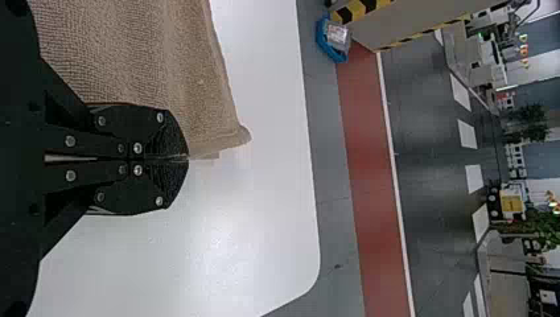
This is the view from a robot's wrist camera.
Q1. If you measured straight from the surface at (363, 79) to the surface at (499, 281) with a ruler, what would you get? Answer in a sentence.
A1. As the crow flies, the surface at (363, 79) to the surface at (499, 281) is 6.48 m.

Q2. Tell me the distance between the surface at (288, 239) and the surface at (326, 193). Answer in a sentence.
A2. The real-world distance between the surface at (288, 239) and the surface at (326, 193) is approximately 1.54 m.

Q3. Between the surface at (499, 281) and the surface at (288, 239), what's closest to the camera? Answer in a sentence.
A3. Checking the surface at (499, 281) against the surface at (288, 239), the one with less depth is the surface at (288, 239).

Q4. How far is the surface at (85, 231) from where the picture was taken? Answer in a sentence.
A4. The surface at (85, 231) lies at roughly 0.19 m from the camera.

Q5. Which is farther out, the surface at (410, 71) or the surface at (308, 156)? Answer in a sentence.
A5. Of the surface at (410, 71) and the surface at (308, 156), the camera is farther from the surface at (410, 71).

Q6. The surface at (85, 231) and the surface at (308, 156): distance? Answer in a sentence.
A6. The surface at (85, 231) and the surface at (308, 156) sit about 0.26 m from each other.

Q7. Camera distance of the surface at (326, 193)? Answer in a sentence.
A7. The estimated depth of the surface at (326, 193) from the camera is 1.85 m.

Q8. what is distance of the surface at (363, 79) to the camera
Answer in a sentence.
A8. From the lens, the surface at (363, 79) is about 2.55 m away.

